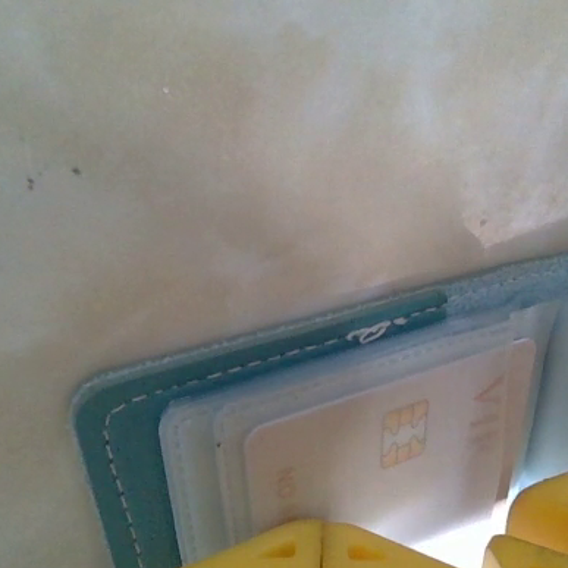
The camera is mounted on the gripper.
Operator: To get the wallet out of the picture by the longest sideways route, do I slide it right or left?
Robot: Left
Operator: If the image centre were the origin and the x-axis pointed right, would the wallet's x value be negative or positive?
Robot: Positive
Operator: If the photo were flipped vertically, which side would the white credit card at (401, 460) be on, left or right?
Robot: Right
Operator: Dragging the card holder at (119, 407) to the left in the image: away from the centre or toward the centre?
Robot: Away from the centre
